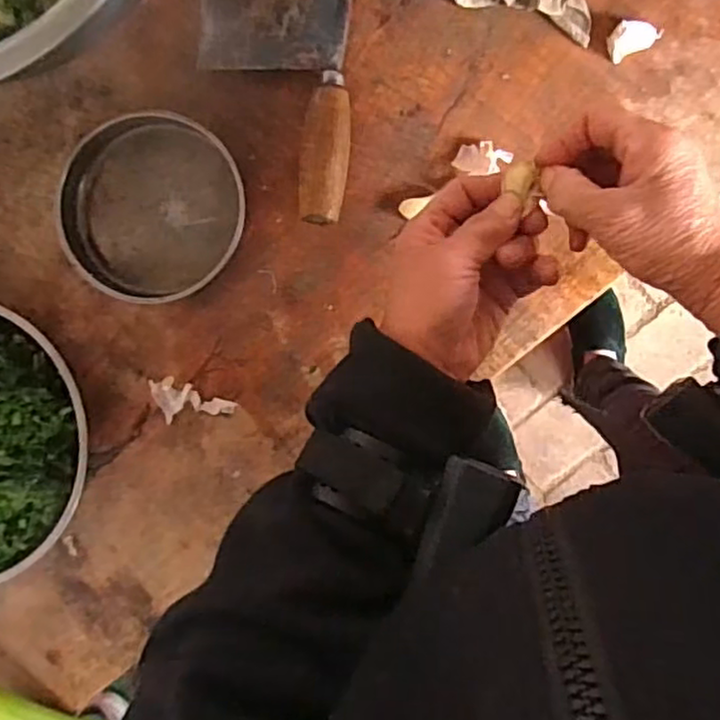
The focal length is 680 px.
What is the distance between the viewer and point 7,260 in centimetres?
51.7

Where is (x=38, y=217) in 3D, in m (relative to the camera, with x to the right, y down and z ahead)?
(-0.233, -0.106, 0.515)

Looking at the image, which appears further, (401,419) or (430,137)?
(430,137)

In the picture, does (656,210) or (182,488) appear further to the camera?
(182,488)

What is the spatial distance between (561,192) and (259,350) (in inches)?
10.04

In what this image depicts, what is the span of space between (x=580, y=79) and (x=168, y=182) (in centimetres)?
29.6

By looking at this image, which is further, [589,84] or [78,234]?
[78,234]

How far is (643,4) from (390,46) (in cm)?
17.4

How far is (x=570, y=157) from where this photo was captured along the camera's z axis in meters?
0.329

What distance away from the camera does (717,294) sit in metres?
0.290

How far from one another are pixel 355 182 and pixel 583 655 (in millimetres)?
351

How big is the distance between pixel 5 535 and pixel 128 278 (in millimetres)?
195

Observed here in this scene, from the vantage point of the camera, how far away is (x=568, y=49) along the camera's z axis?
0.432 metres

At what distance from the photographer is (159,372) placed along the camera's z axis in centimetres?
50.9

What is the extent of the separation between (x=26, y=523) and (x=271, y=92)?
34.5 centimetres

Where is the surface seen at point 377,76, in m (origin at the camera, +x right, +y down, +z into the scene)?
(0.012, -0.197, 0.458)

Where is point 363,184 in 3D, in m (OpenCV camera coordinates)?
(0.003, -0.122, 0.466)

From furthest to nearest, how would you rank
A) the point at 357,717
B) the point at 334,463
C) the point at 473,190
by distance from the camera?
the point at 473,190 > the point at 334,463 > the point at 357,717

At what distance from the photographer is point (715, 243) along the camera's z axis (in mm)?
286

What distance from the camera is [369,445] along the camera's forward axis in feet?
1.048

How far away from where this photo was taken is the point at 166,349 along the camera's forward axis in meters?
0.504

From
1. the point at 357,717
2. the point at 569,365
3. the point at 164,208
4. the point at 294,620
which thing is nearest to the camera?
the point at 357,717

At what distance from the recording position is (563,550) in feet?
0.736
